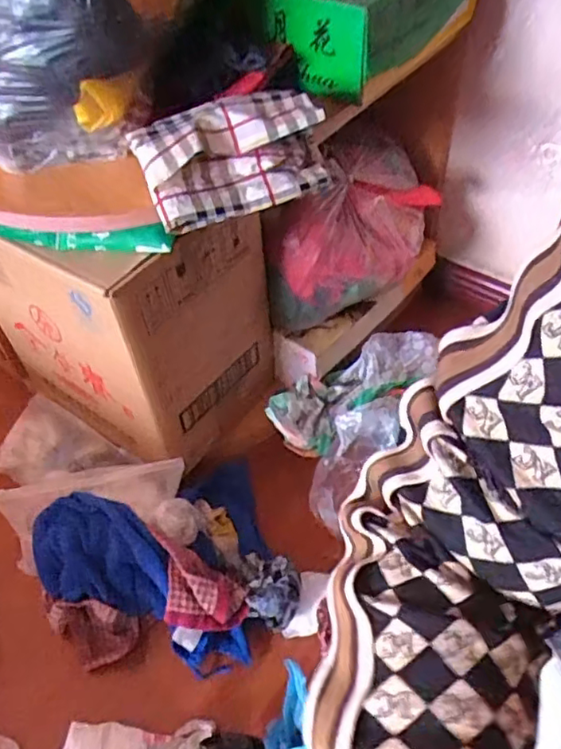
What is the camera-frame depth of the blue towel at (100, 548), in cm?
74.1
